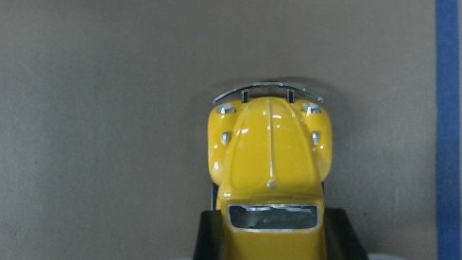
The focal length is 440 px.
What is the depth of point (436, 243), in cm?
18.6
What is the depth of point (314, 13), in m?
0.189
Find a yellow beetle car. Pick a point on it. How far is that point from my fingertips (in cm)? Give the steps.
Where the fingertips would meet: at (271, 240), depth: about 16.0 cm
Yellow beetle car: at (269, 142), depth: about 15.2 cm
Forward = object depth - fingertip depth = 15.2 - 16.0 = -0.8 cm
Right of the fingertips: about -0.1 cm
Down from the fingertips: about -3.7 cm
Total distance = sqrt(forward^2 + right^2 + down^2) = sqrt((-0.8)^2 + (-0.1)^2 + (-3.7)^2) = 3.8 cm
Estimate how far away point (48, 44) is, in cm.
18.7
